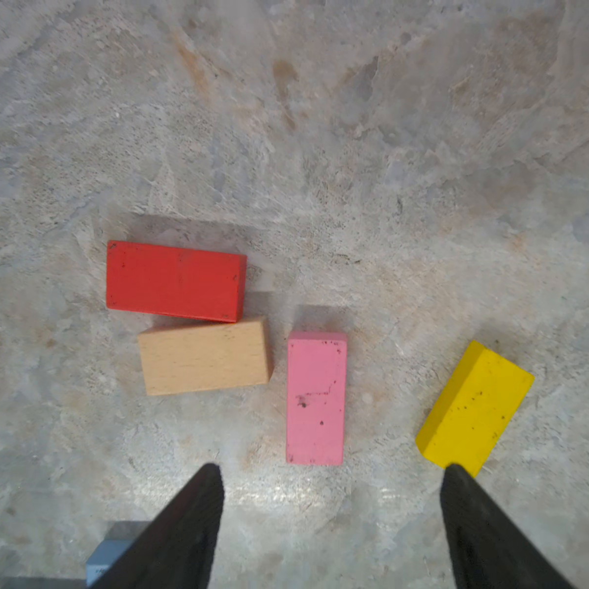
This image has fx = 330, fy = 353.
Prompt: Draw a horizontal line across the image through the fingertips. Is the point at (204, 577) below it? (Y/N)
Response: Y.

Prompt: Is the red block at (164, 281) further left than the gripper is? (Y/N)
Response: Y.

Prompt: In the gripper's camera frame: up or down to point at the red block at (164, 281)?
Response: Up.

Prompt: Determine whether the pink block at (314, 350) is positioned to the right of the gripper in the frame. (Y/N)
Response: N.

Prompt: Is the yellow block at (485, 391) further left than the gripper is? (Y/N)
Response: N.

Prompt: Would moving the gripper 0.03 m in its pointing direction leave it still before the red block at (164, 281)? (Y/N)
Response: Y.

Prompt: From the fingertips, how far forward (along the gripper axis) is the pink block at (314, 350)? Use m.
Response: 0.069 m.

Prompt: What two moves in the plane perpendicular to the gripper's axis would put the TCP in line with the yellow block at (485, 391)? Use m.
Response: 0.073 m to the right, 0.026 m down.

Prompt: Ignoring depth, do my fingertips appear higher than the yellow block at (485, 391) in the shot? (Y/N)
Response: N.

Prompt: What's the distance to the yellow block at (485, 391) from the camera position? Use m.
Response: 0.164 m.

